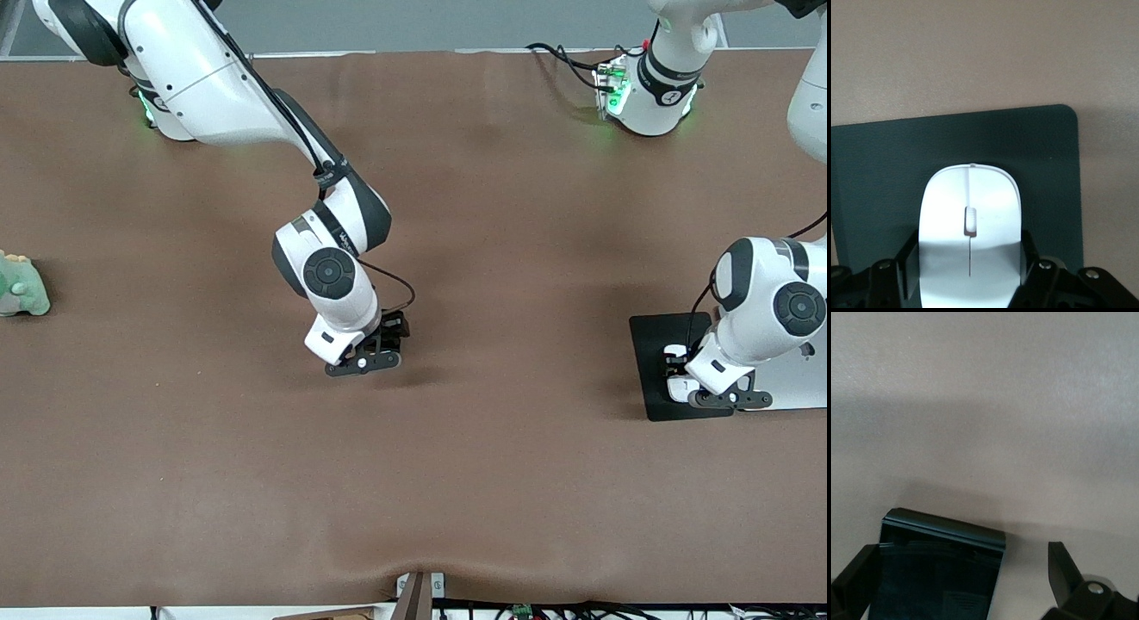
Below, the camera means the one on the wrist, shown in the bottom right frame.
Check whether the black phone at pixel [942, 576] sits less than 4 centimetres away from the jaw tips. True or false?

true

